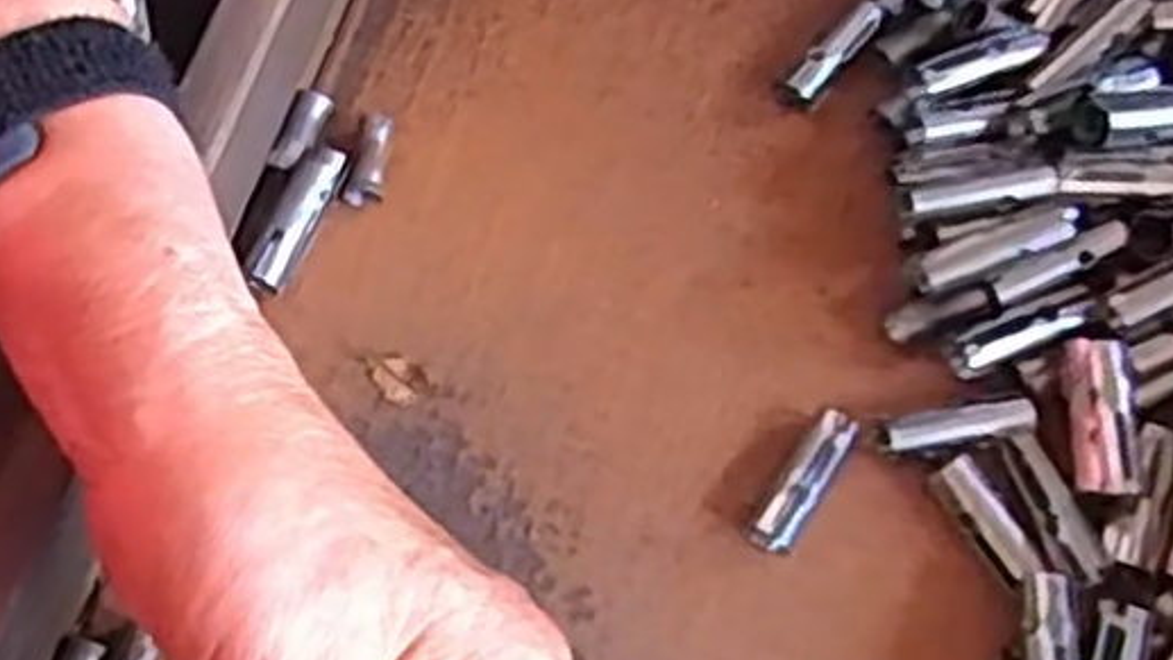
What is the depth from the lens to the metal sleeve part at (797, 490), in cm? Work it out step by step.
Edge pixels: (847, 412), (760, 550)
Physical size across the view ≈ 4.0 cm
Apparent size = √((847 - 760)² + (550 - 412)²) = 163 px
Focal length ≈ 1470 px
Distance = focal length × physical size / apparent size = 1470 × 4.0 / 163 = 36.1 cm
